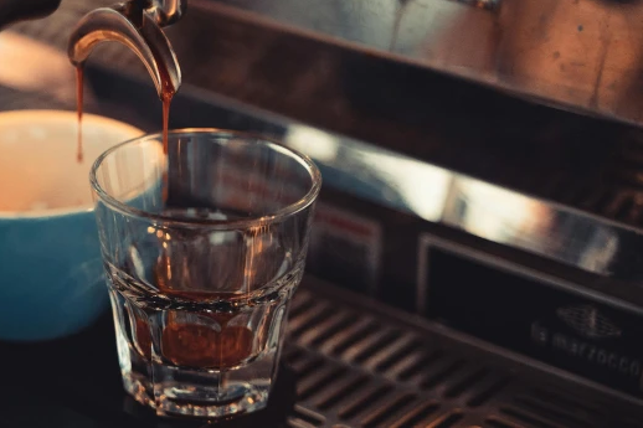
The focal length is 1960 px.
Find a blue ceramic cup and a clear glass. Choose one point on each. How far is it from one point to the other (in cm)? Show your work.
Blue ceramic cup: pixel (0, 220), depth ≈ 63.2 cm
Clear glass: pixel (202, 263), depth ≈ 62.1 cm
Gap across the image ≈ 6.6 cm
Depth gap = 63.2 - 62.1 = 1.1 cm
Total distance = sqrt(gap across the image^2 + depth gap^2) = sqrt(6.6^2 + 1.1^2) = 6.7 cm
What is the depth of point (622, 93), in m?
0.629
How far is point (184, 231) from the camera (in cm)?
61.0
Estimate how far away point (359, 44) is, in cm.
68.4
